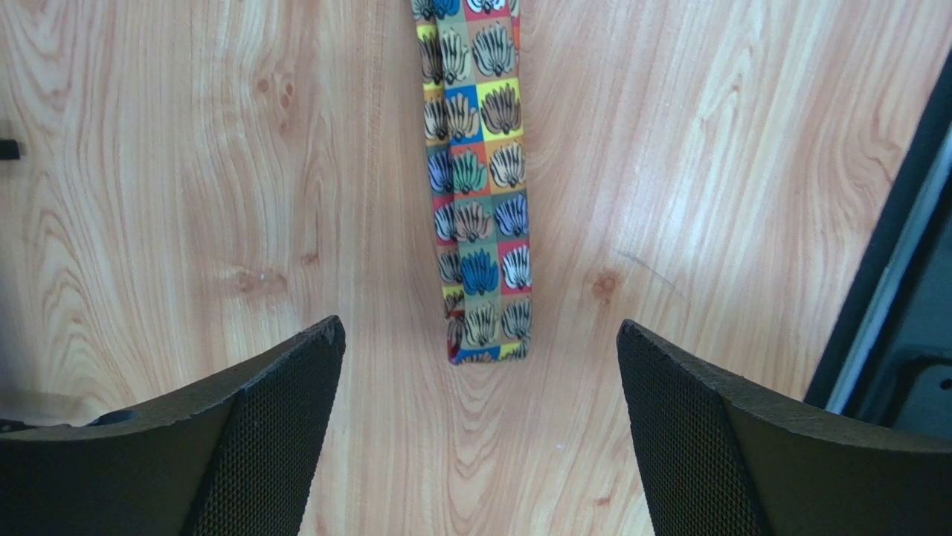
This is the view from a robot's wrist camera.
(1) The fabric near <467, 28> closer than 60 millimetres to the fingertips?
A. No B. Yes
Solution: A. No
